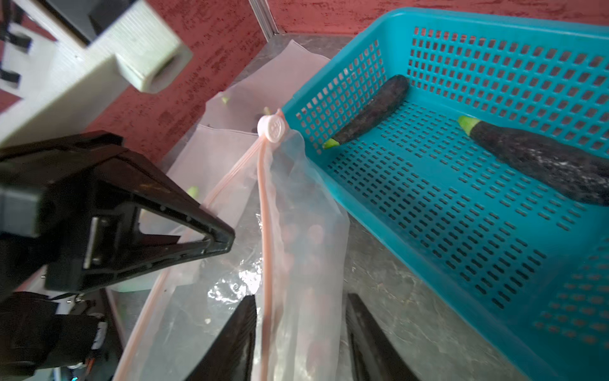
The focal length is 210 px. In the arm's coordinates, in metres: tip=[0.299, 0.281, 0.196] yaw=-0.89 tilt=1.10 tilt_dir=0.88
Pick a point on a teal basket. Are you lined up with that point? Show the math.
Teal basket: at (506, 248)
Where the gripper would land if lowered straight down: (362, 328)
Gap right in the image ≈ 0.157 m
Gap up in the image ≈ 0.065 m
Image right, in the arm's axes = (cos(yaw), sin(yaw)) = (cos(-0.89), sin(-0.89)) = (0.629, -0.777)
Image up, in the arm's axes = (-sin(yaw), cos(yaw)) = (0.777, 0.629)
Move = gap right · image right + gap up · image up = 0.157 · (0.629, -0.777) + 0.065 · (0.777, 0.629) = (0.149, -0.081) m
New position = tip + move = (0.299, 0.281) + (0.149, -0.081) = (0.448, 0.200) m
Distance to move = √(0.149² + (-0.081)²) = 0.170 m
Lined up (within 0.02 m)? 0.170 ≥ 0.02, so no
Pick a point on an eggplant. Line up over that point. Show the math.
Eggplant: at (536, 159)
Where the gripper would land if lowered straight down: (362, 328)
Gap right in the image ≈ 0.203 m
Gap up in the image ≈ 0.136 m
Image right, in the arm's axes = (cos(yaw), sin(yaw)) = (cos(-0.89), sin(-0.89)) = (0.629, -0.777)
Image up, in the arm's axes = (-sin(yaw), cos(yaw)) = (0.777, 0.629)
Move = gap right · image right + gap up · image up = 0.203 · (0.629, -0.777) + 0.136 · (0.777, 0.629) = (0.233, -0.072) m
New position = tip + move = (0.299, 0.281) + (0.233, -0.072) = (0.532, 0.209) m
Distance to move = √(0.233² + (-0.072)²) = 0.244 m
Lined up before the move (within 0.02 m)? 0.244 ≥ 0.02, so no
